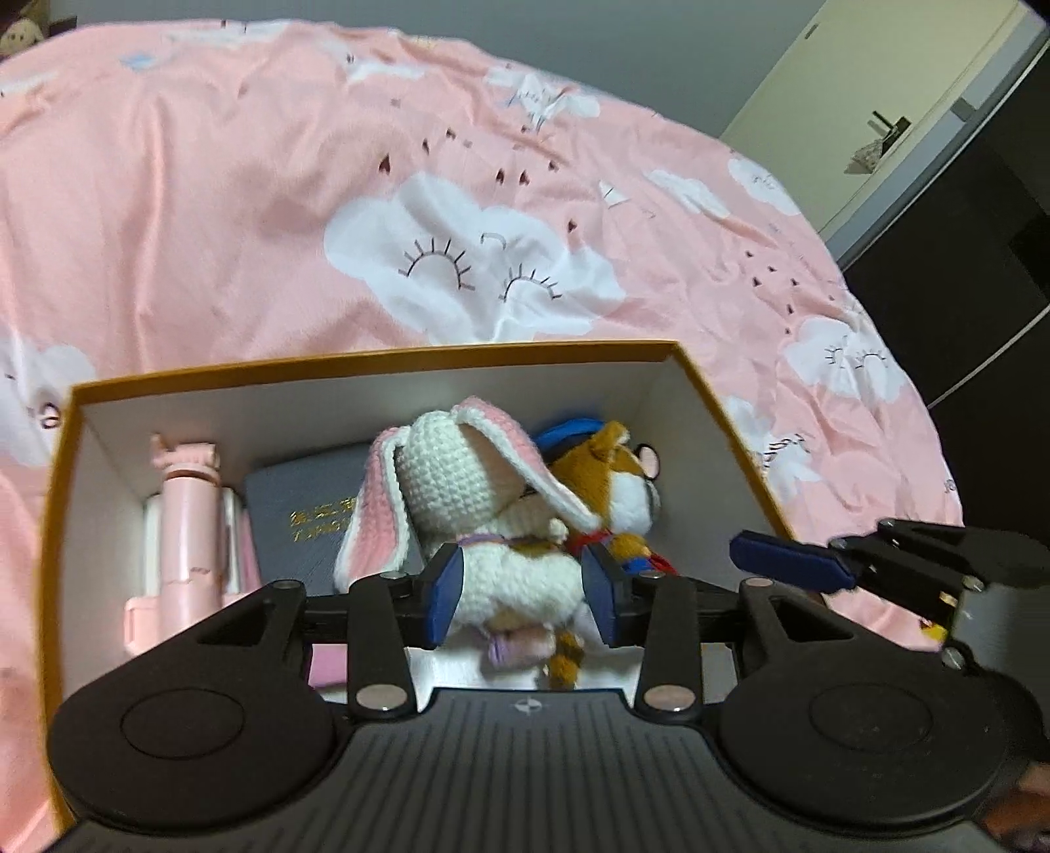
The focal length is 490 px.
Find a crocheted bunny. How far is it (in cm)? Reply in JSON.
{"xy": [457, 469], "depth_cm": 20.1}
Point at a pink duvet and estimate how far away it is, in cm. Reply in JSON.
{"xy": [209, 191], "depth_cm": 23.4}
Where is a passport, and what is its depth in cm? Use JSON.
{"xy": [300, 502], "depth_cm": 20.0}
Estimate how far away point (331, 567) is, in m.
0.187
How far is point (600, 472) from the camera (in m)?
0.234
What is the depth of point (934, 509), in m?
0.444
